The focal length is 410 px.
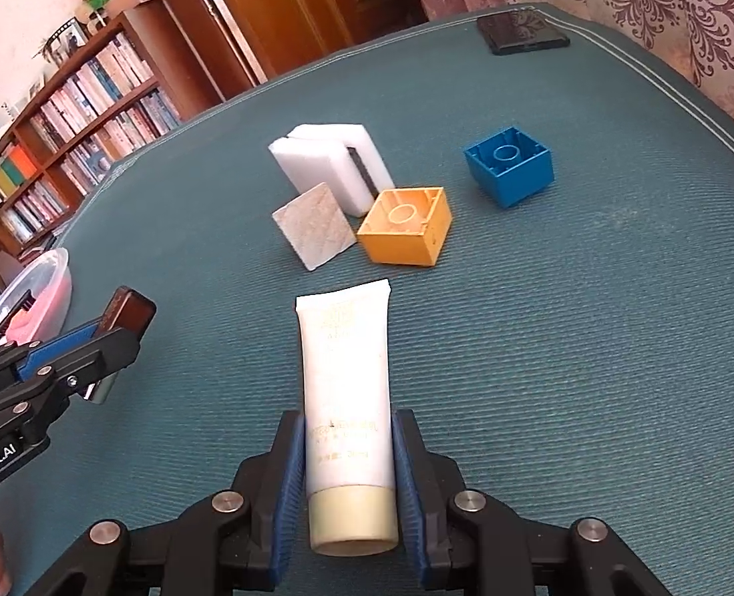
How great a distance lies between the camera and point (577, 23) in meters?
0.33

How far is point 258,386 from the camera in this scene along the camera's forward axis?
168mm

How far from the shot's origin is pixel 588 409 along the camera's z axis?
0.368 feet

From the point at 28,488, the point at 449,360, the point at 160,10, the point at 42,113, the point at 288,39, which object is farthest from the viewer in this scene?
the point at 42,113

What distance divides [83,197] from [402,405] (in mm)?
1891

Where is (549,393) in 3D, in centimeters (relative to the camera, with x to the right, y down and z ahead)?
(6.0, 3.0, 12.1)

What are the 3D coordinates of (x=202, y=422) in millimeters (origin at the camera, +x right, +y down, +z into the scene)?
(-73, 55, 166)

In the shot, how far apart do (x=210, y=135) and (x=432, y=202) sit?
40.3cm

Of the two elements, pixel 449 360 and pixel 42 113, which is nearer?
pixel 449 360

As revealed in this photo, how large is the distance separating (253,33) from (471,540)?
2.528 feet

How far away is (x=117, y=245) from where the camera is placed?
1.147 ft

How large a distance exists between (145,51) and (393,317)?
4.262 feet

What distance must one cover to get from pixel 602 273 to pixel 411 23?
3.296ft

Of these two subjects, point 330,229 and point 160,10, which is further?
point 160,10

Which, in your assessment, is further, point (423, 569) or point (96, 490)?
point (96, 490)

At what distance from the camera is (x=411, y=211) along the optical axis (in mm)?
178

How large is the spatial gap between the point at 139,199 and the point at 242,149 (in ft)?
0.50

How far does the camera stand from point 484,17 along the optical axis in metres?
0.40

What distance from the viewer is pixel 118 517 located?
0.14m

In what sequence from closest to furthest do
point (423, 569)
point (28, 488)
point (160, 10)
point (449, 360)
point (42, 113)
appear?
1. point (423, 569)
2. point (449, 360)
3. point (28, 488)
4. point (160, 10)
5. point (42, 113)

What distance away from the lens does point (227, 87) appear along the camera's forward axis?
4.181ft

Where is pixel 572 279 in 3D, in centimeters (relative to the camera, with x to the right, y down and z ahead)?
(8.0, -0.8, 14.5)

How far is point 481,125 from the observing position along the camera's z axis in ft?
0.80
